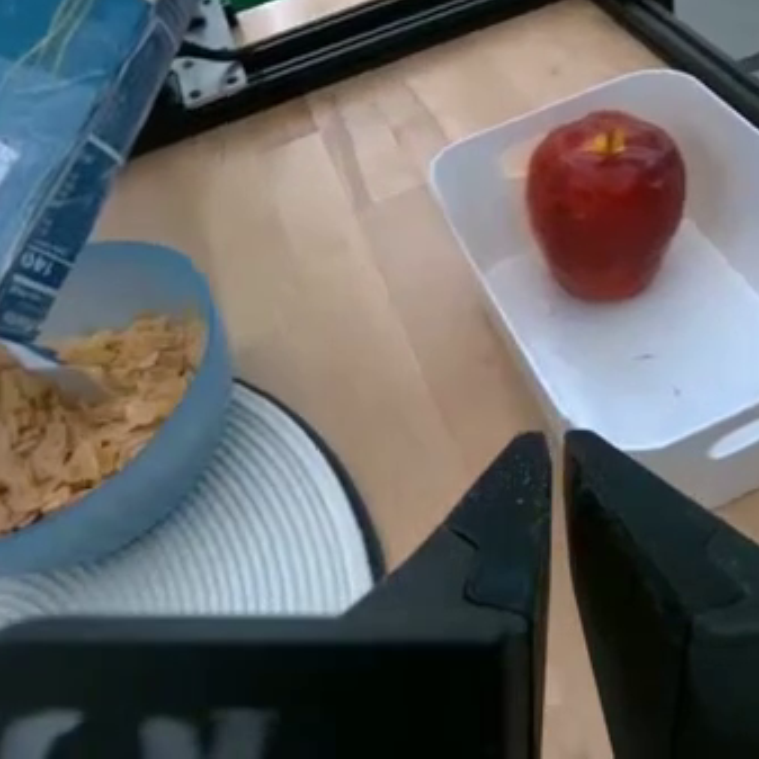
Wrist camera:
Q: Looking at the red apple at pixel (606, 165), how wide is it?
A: ~7.1 cm
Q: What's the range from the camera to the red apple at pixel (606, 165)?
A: ~31.8 cm
